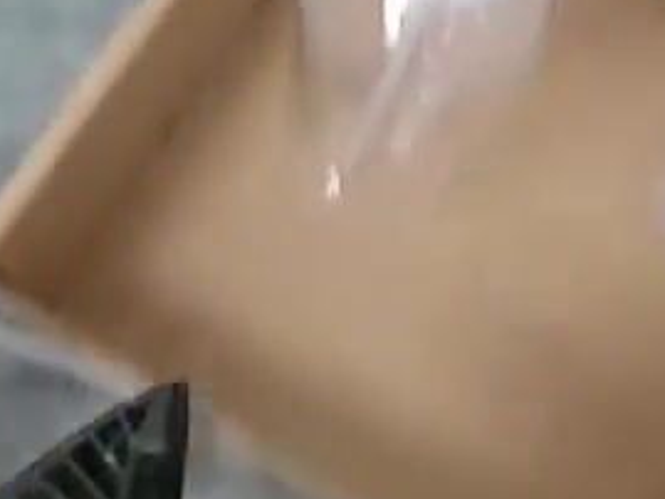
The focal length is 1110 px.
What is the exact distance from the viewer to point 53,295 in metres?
0.31

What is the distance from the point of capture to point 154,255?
32.8 centimetres

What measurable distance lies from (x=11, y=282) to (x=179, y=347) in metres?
0.06

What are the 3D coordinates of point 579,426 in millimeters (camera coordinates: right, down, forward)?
(71, 51, 322)

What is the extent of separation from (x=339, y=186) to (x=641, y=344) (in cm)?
10.1

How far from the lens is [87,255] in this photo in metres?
0.32

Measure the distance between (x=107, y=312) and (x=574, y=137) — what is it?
0.497ft

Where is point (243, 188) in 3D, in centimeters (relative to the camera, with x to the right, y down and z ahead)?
(-2.7, -1.8, 33.4)

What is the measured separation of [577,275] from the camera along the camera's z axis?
0.33 m

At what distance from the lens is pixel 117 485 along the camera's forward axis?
11.1 cm

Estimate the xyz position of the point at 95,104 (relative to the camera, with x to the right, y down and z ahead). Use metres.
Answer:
(-0.058, -0.035, 0.270)

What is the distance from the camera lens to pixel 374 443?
314 mm

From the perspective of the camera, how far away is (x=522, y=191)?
13.30 inches

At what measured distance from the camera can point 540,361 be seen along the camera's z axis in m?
0.33

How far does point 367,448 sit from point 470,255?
6.5cm

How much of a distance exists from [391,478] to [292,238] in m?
0.07

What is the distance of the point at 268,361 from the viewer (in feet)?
1.04
